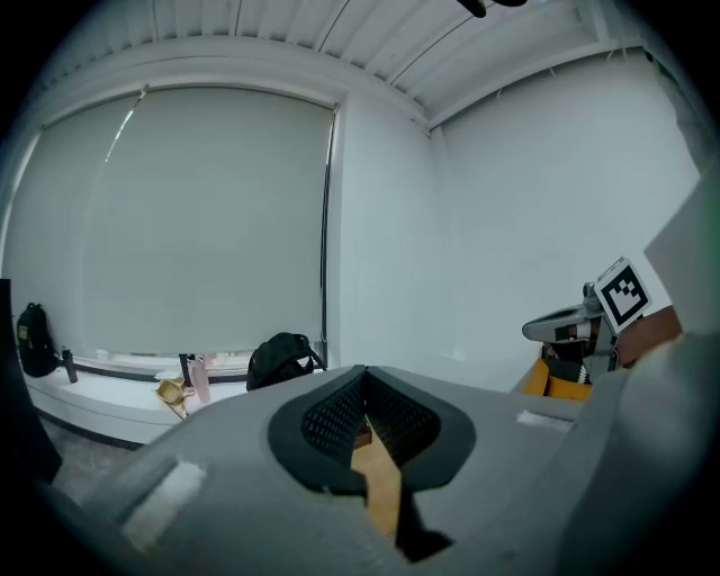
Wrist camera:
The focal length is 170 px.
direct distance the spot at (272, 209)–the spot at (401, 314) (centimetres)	109
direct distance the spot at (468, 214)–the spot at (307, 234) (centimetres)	130
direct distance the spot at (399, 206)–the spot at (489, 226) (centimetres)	73
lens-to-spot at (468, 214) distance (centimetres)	125
